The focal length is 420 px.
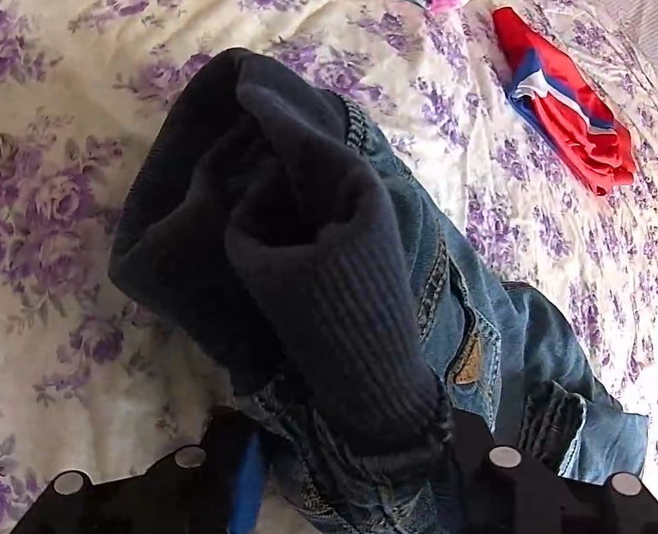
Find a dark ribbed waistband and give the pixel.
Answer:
[323, 293]

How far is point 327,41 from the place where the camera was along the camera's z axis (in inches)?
8.86

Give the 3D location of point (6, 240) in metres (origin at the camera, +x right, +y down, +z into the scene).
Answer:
(-0.113, -0.010, 0.114)

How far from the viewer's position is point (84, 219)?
0.436 feet

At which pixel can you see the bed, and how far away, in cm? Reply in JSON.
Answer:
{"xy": [636, 306], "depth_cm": 45.1}

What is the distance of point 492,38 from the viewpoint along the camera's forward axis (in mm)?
393

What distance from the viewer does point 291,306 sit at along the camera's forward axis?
0.222 ft

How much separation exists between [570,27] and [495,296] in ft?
1.903

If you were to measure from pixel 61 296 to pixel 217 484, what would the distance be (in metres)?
0.091

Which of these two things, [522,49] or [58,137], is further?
[522,49]

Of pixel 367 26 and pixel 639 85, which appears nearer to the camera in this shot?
pixel 367 26

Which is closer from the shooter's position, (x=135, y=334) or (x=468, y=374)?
(x=135, y=334)

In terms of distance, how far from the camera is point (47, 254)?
12.2 cm

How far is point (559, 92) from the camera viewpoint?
1.279 feet

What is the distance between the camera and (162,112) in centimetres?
16.0

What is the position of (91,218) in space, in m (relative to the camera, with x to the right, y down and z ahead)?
(-0.087, -0.018, 0.134)

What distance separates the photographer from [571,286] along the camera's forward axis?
1.100ft

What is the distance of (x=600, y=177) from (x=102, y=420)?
511 mm

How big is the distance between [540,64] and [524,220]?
189mm
